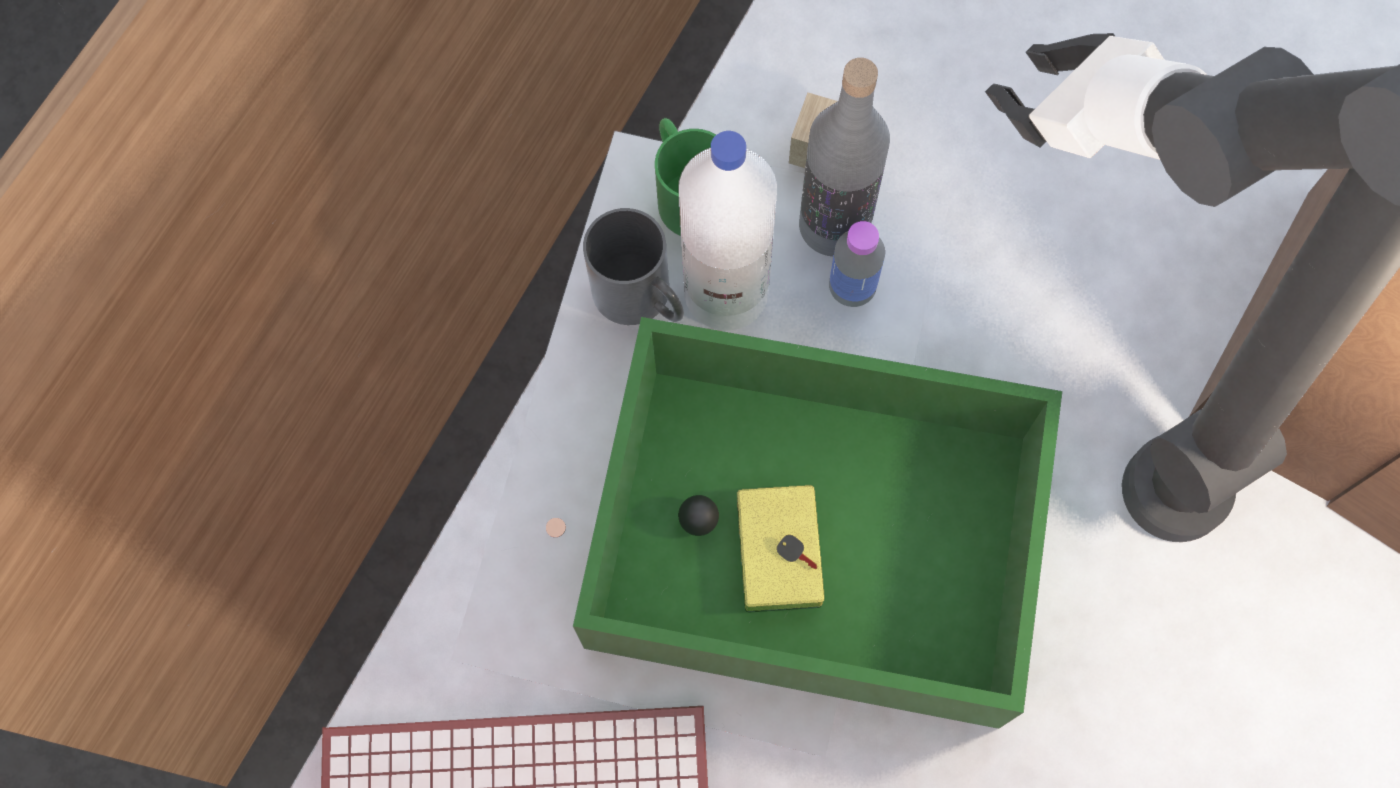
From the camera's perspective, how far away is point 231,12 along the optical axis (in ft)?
4.275

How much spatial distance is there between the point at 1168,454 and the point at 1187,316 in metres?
0.255

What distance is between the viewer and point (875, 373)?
1.400 metres

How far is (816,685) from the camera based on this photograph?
136.8 cm

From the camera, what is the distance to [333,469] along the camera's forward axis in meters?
2.009

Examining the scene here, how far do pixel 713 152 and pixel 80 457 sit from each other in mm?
666

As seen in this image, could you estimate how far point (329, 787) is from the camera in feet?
4.520

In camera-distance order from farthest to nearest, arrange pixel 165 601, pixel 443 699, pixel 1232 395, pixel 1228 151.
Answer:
pixel 165 601 > pixel 443 699 > pixel 1232 395 > pixel 1228 151

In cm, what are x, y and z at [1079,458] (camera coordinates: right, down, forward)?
(37.9, 6.4, 148.9)

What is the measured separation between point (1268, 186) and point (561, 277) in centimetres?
119.4

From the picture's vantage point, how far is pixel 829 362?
4.583 ft

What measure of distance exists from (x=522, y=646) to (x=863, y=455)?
1.260 feet

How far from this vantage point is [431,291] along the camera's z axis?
2.048 meters

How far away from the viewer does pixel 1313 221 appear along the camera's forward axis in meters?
1.409

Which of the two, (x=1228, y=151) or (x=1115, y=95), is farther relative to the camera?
(x=1115, y=95)

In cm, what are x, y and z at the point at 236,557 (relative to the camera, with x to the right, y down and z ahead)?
(-57.3, 20.2, 184.2)

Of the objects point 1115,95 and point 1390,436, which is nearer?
point 1115,95

